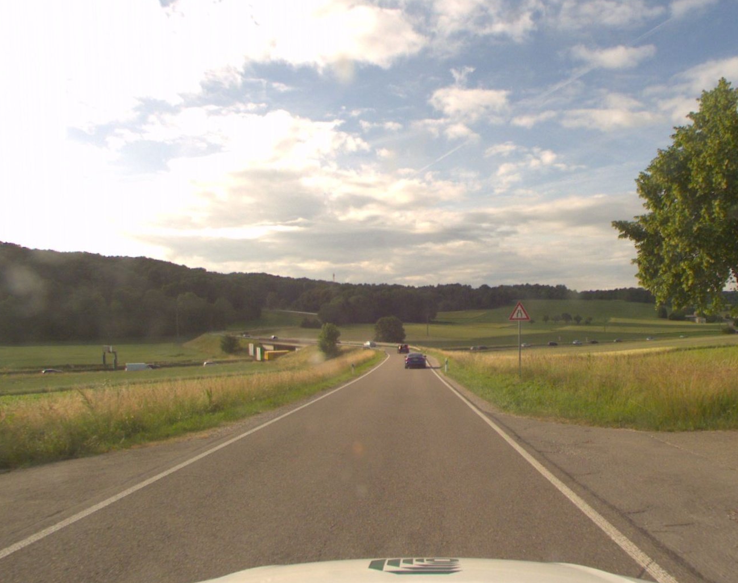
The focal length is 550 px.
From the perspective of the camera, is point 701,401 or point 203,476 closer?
point 203,476

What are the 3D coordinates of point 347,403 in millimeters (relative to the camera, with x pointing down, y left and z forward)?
(3491, 655, 17030)

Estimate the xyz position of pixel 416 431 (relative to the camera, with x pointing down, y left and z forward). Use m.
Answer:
(2.66, -0.94, 10.27)

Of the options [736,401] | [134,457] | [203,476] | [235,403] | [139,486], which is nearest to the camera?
[139,486]

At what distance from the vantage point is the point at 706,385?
32.7ft

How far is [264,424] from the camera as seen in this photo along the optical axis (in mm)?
12169

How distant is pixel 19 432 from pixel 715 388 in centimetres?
1307

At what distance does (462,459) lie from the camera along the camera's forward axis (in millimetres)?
7497

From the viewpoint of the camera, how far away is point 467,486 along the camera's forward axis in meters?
5.91

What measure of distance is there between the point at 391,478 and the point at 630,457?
138 inches

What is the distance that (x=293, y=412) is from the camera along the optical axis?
14614mm

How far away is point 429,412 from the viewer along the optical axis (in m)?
13.7

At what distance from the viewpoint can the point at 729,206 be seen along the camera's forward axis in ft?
54.2

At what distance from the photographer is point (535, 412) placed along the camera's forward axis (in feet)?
42.0

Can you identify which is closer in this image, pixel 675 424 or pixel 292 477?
pixel 292 477

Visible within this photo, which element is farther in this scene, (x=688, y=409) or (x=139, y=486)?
(x=688, y=409)

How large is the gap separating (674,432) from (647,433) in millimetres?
459

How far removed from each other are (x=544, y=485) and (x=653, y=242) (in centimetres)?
1629

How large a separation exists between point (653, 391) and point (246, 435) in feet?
26.8

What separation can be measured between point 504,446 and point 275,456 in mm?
3606

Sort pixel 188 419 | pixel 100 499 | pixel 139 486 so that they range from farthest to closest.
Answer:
pixel 188 419 > pixel 139 486 > pixel 100 499

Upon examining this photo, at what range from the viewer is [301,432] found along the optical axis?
10.6 m

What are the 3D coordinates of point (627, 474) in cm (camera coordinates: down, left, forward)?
(223, -320, 640)
